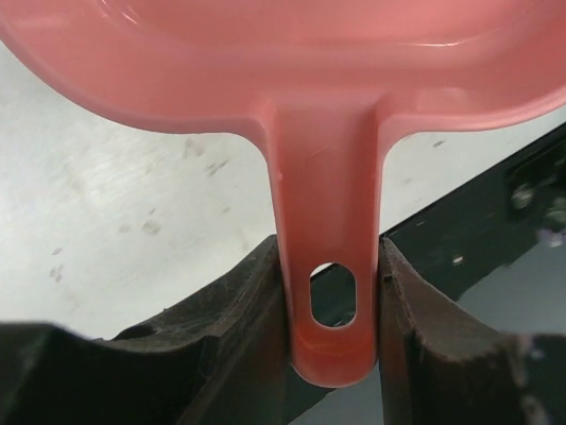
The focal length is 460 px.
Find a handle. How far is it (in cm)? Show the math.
Pixel: (323, 155)
Edges: (279, 245), (377, 236)
Size in pixels = √((377 - 279)² + (245 - 236)²) = 98 px
Actual size ≈ 2.4 cm
Distance from the camera = focal length × actual size / size in pixels = 460 × 2.4 / 98 = 11.3 cm
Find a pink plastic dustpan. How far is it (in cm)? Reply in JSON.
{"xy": [321, 44], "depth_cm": 11.5}
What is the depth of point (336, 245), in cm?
11.1
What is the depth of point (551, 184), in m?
0.535
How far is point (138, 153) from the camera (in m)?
0.291
